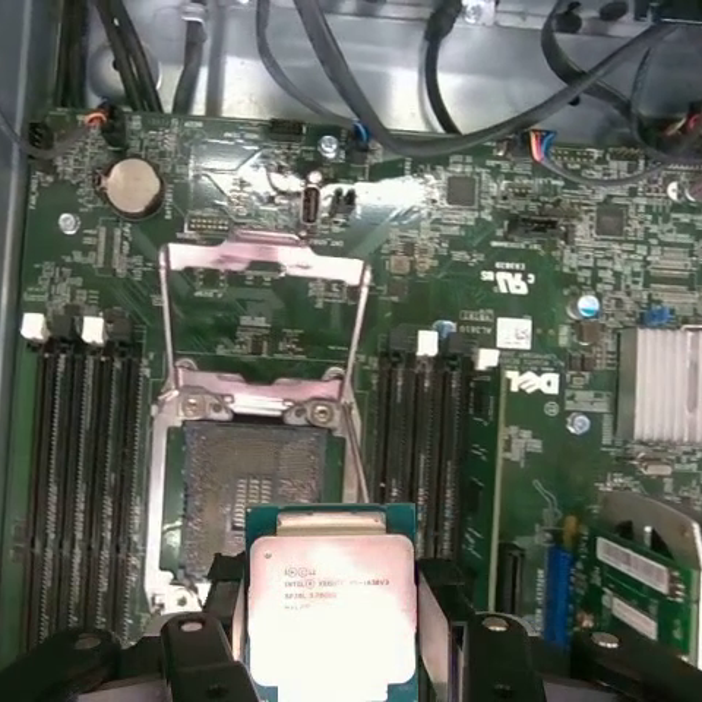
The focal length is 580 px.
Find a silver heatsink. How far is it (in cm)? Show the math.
Pixel: (683, 376)
Edges: (683, 444), (685, 330)
Apparent span = √((685 − 683)² + (444 − 330)²) = 114 px
True span ≈ 4.2 cm
Distance from the camera = focal length × true span / apparent span = 580 × 4.2 / 114 = 21.4 cm
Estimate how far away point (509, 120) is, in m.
0.21
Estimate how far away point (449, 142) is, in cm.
21.2
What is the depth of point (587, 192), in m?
0.22
